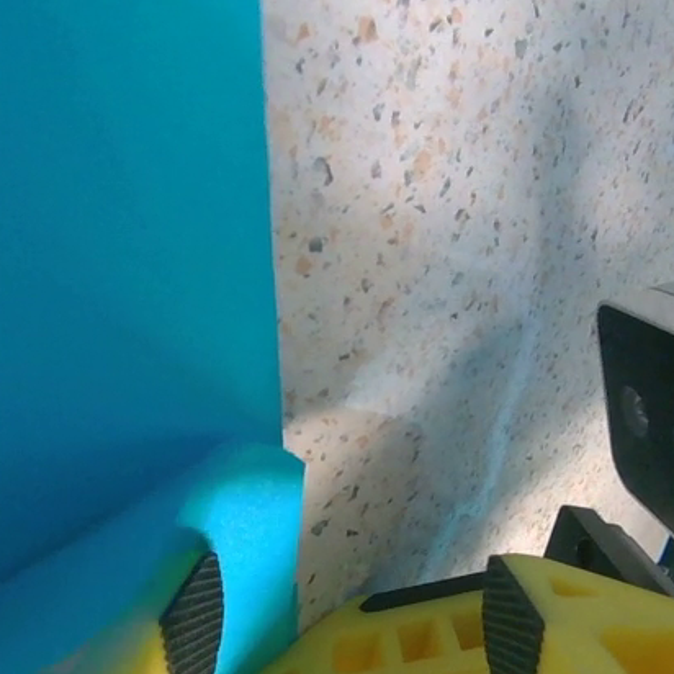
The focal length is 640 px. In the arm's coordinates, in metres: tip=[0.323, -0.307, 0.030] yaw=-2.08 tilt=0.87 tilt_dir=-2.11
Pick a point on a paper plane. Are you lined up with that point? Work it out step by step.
Paper plane: at (33, 285)
Spot straight below the gripper: (279, 534)
Error right in the image ≈ -0.027 m
Error up in the image ≈ 0.050 m
Image right, in the arm's axes = (cos(yaw), sin(yaw)) = (cos(-2.08), sin(-2.08)) = (-0.487, -0.873)
Image up, in the arm's axes = (-sin(yaw), cos(yaw)) = (0.873, -0.487)
Move = error right × image right + error up × image up = -0.027 × (-0.487, -0.873) + 0.050 × (0.873, -0.487) = (0.057, -0.001) m
Goal = tip + move = (0.323, -0.307) + (0.057, -0.001) = (0.380, -0.308) m
Distance to move = √(0.057² + (-0.001)²) = 0.057 m
Lined up (within 0.02 m)? 0.057 ≥ 0.02, so no
